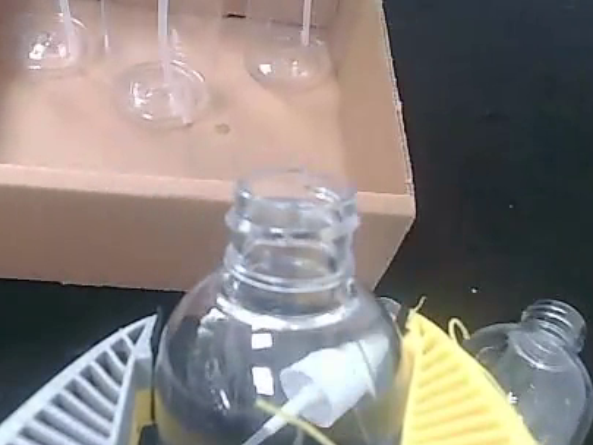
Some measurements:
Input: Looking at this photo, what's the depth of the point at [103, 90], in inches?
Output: 10.8in
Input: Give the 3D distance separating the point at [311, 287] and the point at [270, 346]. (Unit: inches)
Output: 0.5in
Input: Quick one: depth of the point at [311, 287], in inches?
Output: 4.2in
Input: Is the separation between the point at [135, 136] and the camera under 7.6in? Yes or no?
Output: no
